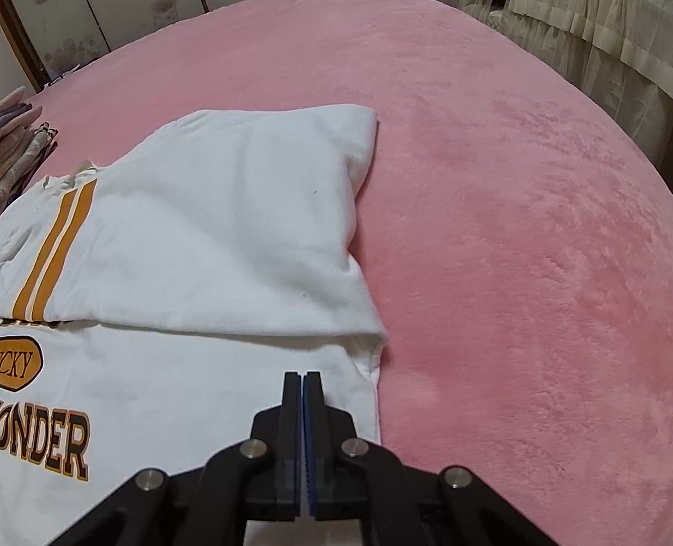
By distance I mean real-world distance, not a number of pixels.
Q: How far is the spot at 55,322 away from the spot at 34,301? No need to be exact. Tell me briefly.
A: About 4 centimeters apart.
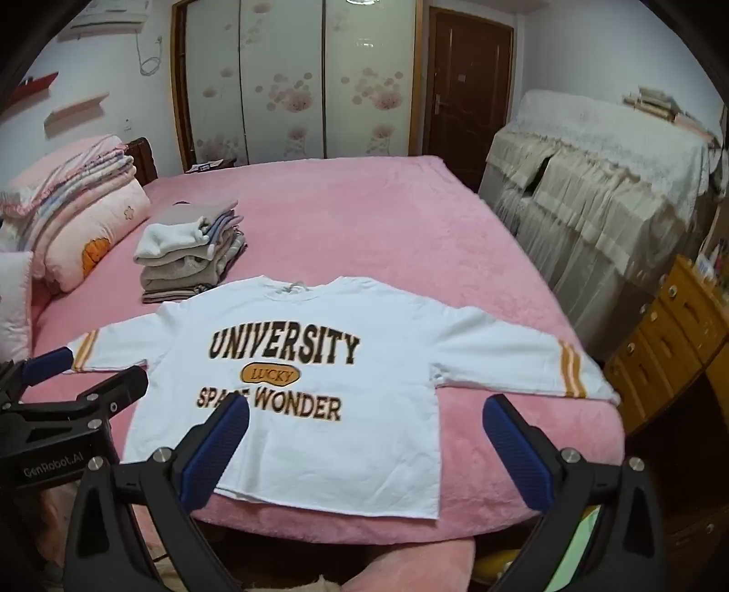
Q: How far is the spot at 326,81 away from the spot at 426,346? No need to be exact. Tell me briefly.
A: About 225 centimeters apart.
